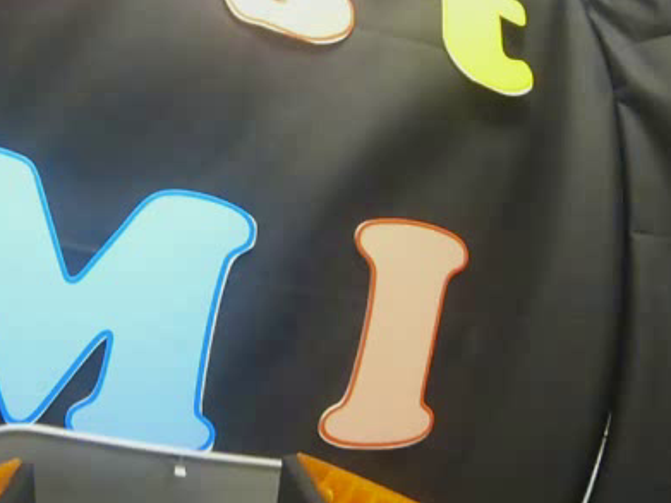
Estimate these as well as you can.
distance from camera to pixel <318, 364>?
56 cm
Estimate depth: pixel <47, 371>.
44 cm
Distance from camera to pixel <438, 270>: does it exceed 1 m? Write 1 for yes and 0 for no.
0
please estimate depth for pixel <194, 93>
55 cm
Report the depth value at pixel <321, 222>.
58 cm
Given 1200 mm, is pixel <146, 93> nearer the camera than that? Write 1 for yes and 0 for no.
1
